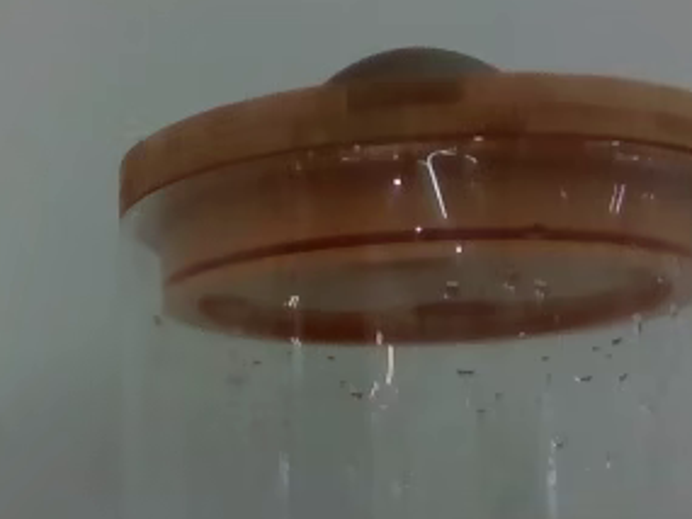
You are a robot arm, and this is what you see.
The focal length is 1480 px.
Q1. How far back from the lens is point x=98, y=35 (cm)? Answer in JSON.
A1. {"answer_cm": 47.0}

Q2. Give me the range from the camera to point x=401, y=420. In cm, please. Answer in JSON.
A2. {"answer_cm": 31.8}

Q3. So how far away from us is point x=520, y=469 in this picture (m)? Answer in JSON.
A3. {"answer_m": 0.324}

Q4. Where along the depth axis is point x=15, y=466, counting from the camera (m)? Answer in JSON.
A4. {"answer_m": 0.436}

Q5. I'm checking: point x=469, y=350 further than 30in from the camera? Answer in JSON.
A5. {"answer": false}

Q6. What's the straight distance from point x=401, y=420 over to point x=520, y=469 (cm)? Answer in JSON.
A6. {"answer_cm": 2.8}

